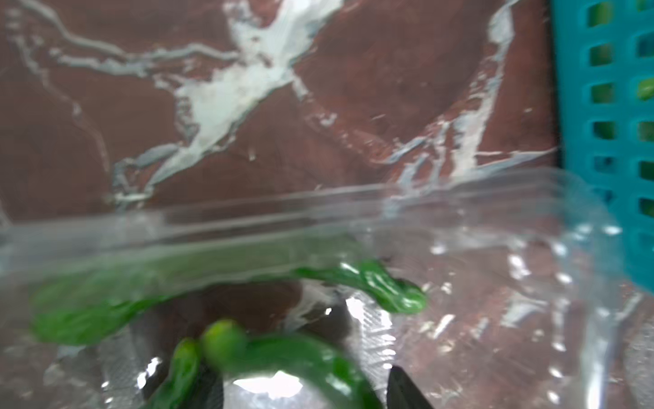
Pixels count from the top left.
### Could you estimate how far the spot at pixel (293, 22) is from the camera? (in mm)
The spot at pixel (293, 22) sits about 88 mm away.

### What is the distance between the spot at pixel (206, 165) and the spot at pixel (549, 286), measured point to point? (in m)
Around 0.15 m, point to point.

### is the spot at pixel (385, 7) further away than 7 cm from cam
yes

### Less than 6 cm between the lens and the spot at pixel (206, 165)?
no

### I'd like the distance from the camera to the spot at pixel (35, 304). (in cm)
The depth is 8 cm.

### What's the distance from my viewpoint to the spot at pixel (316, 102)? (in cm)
Somewhere near 9 cm.

